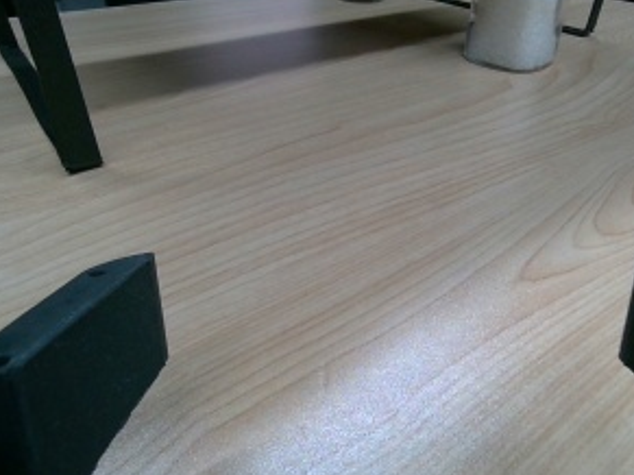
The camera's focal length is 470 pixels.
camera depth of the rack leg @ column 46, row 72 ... 26.5 centimeters
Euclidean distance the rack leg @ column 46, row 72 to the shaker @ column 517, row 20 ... 38.2 centimeters
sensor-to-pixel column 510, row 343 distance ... 18.4 centimeters
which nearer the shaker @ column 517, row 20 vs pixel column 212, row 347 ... pixel column 212, row 347
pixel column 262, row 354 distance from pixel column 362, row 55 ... 38.3 centimeters
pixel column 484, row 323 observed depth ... 19.2 centimeters
